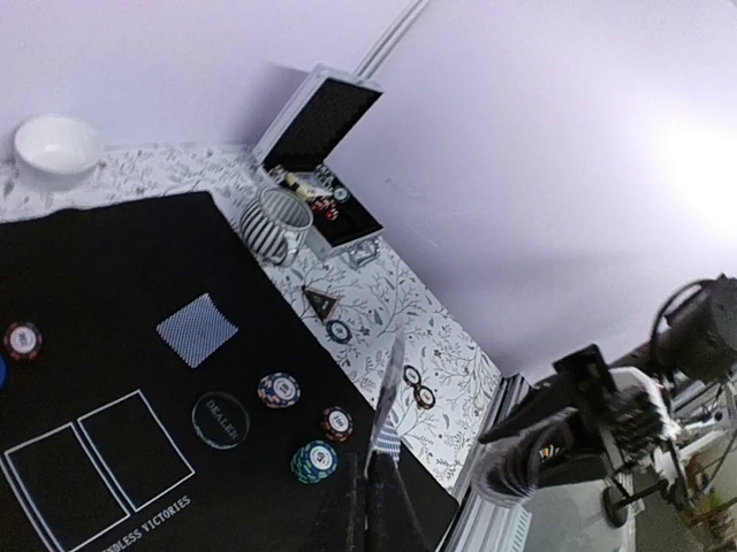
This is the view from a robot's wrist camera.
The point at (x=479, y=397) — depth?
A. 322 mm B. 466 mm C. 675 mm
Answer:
C
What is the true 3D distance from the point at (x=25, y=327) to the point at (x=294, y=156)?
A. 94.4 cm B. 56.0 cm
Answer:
B
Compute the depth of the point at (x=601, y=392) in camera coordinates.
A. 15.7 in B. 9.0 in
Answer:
B
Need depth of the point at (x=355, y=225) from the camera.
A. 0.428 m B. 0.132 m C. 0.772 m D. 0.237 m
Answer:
C
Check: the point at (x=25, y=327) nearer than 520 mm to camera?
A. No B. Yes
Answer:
B
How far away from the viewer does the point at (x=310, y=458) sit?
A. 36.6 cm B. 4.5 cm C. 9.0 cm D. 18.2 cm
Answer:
A
